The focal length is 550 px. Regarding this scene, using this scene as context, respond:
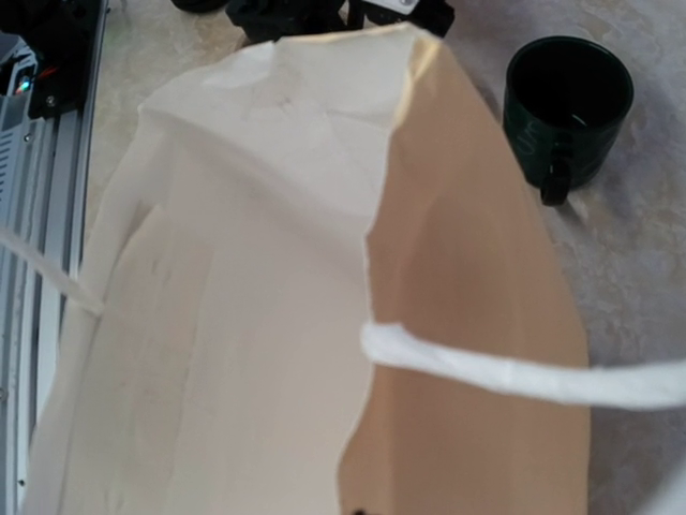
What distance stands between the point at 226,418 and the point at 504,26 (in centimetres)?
43.1

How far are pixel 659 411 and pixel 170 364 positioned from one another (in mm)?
367

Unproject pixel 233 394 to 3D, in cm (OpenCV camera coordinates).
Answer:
(-8.1, 10.5, 41.1)

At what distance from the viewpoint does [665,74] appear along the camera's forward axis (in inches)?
17.24

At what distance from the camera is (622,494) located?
315 mm

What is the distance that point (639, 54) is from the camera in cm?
45.1

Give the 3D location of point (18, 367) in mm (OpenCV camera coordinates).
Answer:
(-275, 94, 427)

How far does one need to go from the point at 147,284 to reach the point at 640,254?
39.5cm

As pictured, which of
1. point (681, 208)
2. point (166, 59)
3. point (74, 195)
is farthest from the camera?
point (166, 59)

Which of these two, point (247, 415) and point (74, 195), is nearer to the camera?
point (247, 415)

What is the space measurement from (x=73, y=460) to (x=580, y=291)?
413 mm

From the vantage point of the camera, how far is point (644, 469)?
1.045ft

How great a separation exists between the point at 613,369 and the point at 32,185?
544mm

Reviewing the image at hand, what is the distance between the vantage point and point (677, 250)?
0.373m

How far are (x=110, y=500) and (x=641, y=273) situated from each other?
438mm

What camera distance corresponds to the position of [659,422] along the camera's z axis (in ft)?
1.078

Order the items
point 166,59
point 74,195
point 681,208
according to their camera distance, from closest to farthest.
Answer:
point 681,208 < point 74,195 < point 166,59

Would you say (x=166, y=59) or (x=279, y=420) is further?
(x=166, y=59)

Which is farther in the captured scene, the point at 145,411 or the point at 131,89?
the point at 131,89

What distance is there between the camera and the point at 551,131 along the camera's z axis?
0.339 metres

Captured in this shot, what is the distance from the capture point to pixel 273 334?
1.374ft

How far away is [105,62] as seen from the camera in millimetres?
567

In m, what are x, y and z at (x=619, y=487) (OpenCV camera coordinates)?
(0.183, 0.150, 0.317)
